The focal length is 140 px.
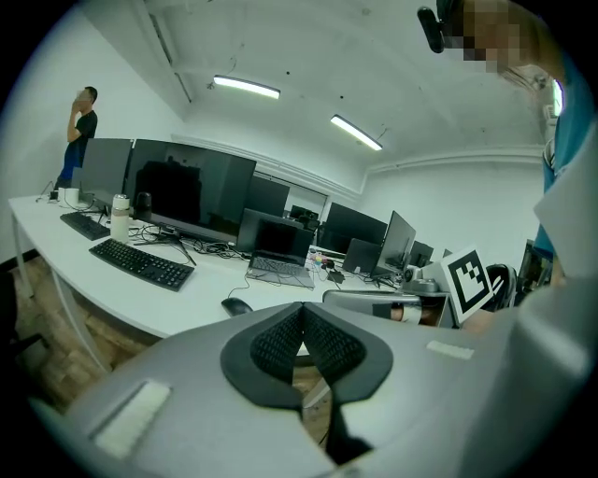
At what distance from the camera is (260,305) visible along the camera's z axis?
412 mm

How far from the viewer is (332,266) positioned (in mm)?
861

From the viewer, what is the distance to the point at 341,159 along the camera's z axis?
10.939ft

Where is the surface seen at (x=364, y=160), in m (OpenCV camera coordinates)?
(1.792, -2.131, 3.479)

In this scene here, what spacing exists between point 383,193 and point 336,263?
2.892 metres

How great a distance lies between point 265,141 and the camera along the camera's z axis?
2.817 meters

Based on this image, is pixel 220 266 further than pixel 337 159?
No

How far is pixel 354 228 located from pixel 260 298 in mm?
902

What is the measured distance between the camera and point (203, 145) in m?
2.460

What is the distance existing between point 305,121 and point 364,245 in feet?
10.966

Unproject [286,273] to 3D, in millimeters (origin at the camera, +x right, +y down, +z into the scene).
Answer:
(-70, 182, 672)

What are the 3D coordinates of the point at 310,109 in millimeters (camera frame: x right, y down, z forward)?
(209, -2692, 2404)

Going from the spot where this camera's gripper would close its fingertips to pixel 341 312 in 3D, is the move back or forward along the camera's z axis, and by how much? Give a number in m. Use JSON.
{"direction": "back", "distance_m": 0.029}

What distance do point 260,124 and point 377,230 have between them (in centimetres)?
333.8

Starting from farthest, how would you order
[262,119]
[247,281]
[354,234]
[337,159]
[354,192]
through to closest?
[354,192] → [337,159] → [262,119] → [354,234] → [247,281]

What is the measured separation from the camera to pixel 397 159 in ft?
8.941

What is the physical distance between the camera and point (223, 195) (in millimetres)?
500

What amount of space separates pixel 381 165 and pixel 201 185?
3924mm

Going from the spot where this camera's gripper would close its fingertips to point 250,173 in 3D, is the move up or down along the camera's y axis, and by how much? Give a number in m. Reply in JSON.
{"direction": "up", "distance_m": 0.298}

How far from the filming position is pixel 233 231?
547mm

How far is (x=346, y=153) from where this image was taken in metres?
3.314

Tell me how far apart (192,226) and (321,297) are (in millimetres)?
615

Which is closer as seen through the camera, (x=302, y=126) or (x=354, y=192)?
(x=302, y=126)

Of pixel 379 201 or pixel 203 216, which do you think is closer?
pixel 203 216

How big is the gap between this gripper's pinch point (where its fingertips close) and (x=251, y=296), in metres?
0.403

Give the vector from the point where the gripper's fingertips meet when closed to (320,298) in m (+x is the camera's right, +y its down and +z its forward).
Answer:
(0.071, 0.205, 0.442)

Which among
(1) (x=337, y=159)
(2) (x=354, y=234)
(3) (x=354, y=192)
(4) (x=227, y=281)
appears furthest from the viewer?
(3) (x=354, y=192)
